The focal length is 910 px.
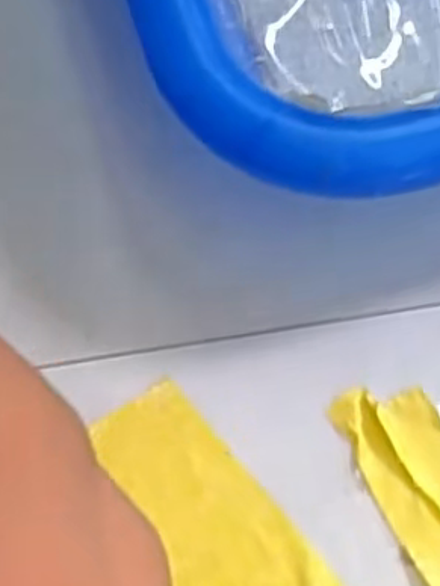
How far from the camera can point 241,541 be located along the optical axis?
131 millimetres

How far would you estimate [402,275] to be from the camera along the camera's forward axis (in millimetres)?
138

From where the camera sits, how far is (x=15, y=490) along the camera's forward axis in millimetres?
69

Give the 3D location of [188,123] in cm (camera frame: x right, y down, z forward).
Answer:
(-0.4, -2.3, 12.3)

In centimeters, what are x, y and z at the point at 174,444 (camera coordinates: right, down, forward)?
(-0.6, 2.1, 13.5)

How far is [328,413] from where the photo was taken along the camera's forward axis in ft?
0.44

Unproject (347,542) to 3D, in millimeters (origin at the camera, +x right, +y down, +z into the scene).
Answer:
(18, 34, 130)

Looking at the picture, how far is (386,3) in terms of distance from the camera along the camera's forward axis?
0.477ft

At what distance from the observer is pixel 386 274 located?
0.449 ft

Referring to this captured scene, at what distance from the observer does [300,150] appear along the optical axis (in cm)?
11.8

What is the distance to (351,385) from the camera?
0.14 metres

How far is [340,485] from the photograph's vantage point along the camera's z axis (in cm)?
13.3

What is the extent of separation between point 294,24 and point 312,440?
0.07m
